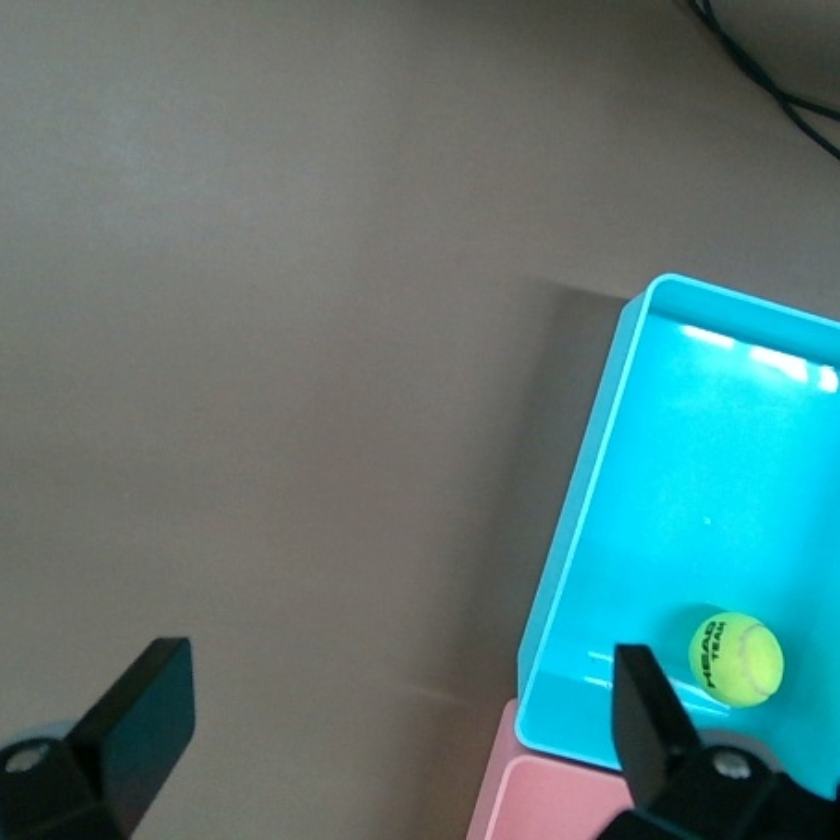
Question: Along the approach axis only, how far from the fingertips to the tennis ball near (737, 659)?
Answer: 31.4 cm

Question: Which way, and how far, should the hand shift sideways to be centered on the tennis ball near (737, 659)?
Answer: right 21.0 cm

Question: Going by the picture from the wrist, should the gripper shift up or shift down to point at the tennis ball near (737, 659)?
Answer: down

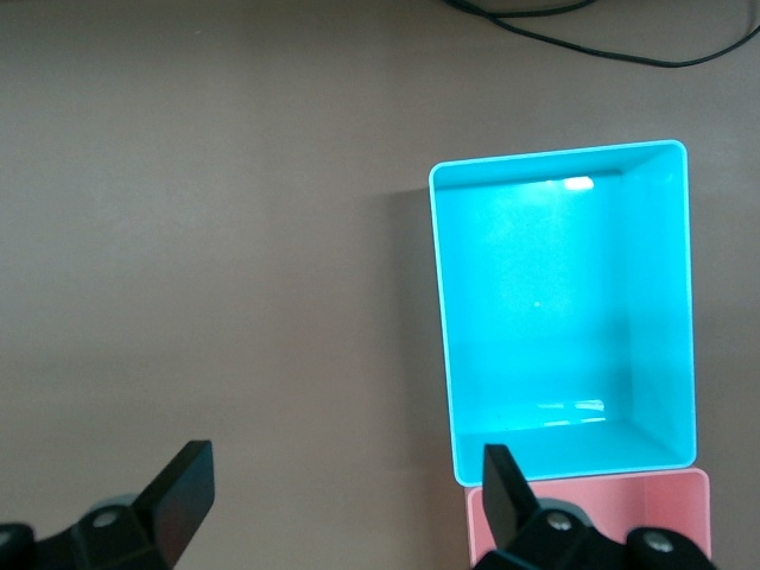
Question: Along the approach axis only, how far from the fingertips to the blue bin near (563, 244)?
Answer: 37.0 cm

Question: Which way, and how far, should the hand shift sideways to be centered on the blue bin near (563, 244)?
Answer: right 22.1 cm

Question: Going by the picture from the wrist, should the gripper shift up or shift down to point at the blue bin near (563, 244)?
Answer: up

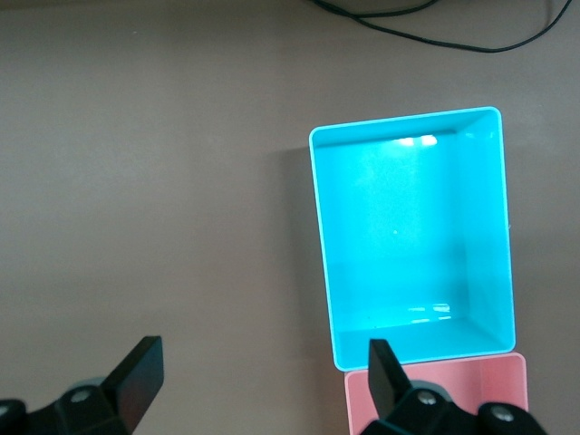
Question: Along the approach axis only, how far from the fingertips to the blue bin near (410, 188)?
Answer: 37.8 cm

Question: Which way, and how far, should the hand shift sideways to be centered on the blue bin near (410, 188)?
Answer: right 19.4 cm

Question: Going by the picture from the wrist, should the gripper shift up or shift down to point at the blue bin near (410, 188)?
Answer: up

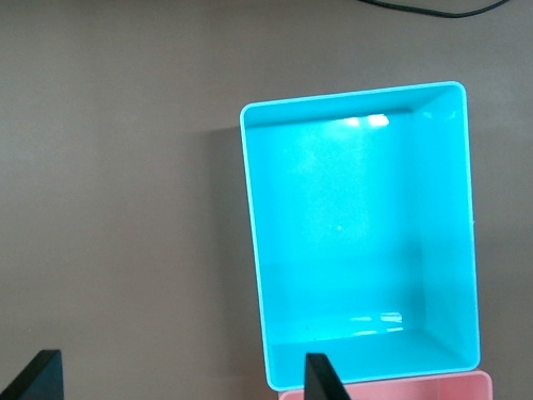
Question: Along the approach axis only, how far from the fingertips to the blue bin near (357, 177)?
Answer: 37.8 cm

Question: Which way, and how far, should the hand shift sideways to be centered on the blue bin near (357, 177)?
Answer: right 19.9 cm

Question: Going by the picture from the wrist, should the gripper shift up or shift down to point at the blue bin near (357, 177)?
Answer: up

